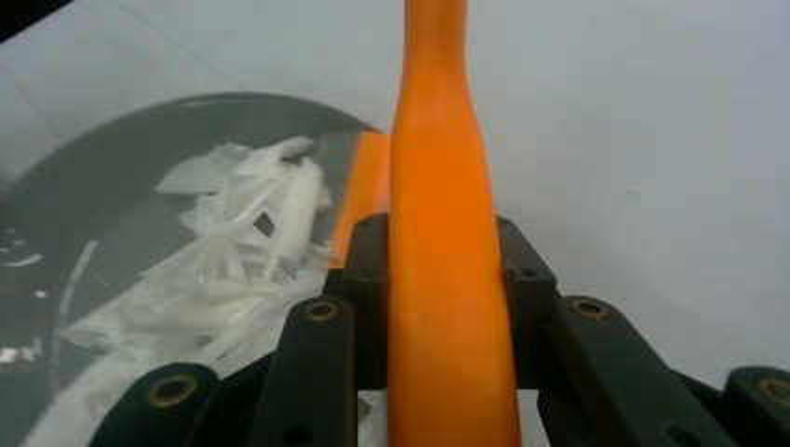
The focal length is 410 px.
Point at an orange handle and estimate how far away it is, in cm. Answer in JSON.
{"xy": [453, 405], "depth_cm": 6.8}
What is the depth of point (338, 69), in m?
0.223
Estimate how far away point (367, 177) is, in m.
0.172
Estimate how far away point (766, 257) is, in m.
0.136
